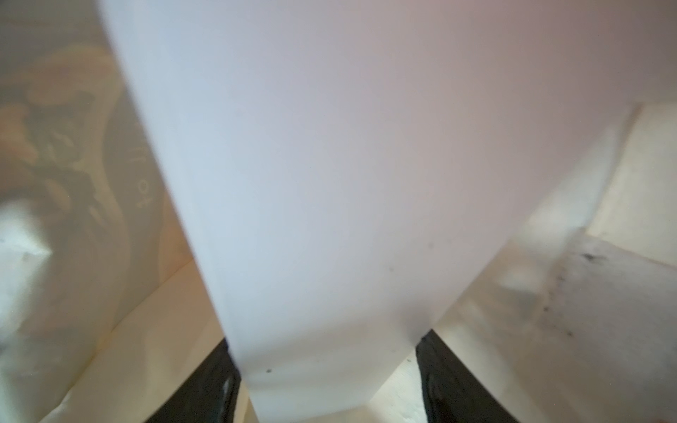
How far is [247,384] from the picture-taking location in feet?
0.29

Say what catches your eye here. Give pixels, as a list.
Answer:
- frosted white pencil case [330,182]

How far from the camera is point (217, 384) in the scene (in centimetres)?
7.5

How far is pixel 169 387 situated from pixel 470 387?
194 millimetres

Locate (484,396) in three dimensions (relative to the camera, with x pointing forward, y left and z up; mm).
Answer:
(63, -41, -48)

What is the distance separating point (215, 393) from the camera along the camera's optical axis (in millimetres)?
74

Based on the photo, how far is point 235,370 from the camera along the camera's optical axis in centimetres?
8.6

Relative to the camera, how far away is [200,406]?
66 millimetres

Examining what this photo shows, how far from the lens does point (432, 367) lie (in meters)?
0.08

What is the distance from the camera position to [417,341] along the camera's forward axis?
92mm

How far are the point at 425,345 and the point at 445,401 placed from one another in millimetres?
16

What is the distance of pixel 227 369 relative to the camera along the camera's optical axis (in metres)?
0.08

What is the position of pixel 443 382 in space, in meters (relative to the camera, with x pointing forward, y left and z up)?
(0.077, -0.037, -0.054)
